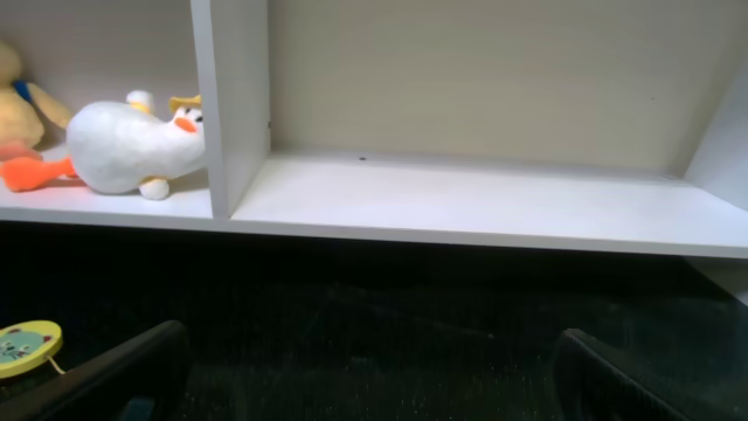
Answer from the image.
the white plush duck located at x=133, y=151 L-R distance from jaws: 20.2 centimeters to the left
forward distance from the gripper tips along the gripper's axis to the white plush duck: 22.5 centimeters
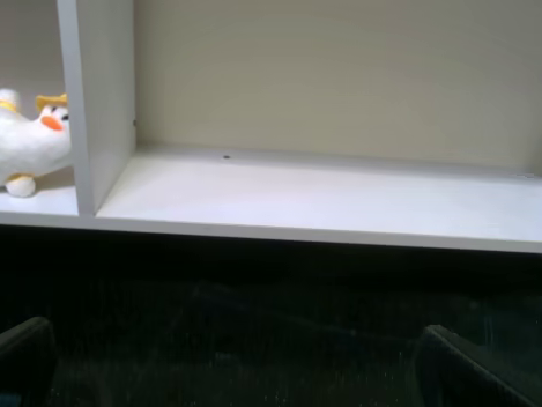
the white plush duck located at x=0, y=149 L-R distance from jaws: 20.2 centimeters to the left
forward distance from the gripper tips along the gripper's axis to the white plush duck located at x=0, y=149: 22.5 centimeters
